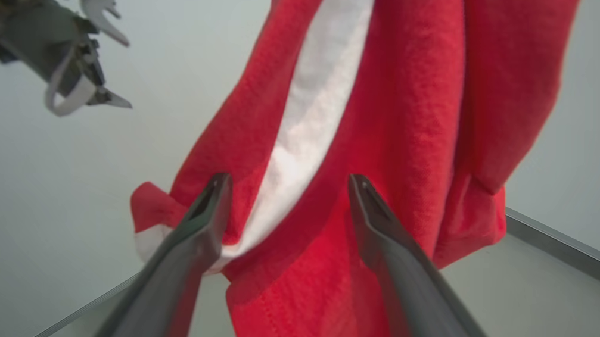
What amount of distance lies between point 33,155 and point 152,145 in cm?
15.2

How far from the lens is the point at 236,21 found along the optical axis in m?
0.455

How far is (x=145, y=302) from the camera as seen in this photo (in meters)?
0.063

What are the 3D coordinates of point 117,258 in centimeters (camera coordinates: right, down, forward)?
(-32.2, 16.0, 49.4)

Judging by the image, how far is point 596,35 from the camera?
396 mm

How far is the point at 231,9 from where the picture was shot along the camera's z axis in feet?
1.447

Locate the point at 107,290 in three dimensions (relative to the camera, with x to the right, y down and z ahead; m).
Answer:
(-0.351, 0.224, 0.509)

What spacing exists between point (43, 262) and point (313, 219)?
500 millimetres

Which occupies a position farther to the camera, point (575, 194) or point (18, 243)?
point (575, 194)

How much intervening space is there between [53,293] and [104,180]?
21.5cm

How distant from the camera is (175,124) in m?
0.461

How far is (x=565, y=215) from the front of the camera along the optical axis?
0.537m

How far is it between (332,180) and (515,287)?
0.628 meters

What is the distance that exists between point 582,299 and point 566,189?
211mm

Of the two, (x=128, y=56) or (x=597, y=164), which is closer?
(x=128, y=56)

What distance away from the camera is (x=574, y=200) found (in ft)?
1.689

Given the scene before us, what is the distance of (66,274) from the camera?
0.443 m

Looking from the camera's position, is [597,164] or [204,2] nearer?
[204,2]

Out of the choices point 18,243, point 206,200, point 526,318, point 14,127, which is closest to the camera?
point 206,200

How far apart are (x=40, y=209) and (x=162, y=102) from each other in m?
0.228

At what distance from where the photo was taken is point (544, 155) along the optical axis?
0.516 meters

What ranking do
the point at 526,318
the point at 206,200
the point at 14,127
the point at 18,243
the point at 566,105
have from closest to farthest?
the point at 206,200
the point at 14,127
the point at 18,243
the point at 566,105
the point at 526,318

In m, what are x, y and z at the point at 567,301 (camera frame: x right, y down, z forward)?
(0.481, 0.239, 0.542)
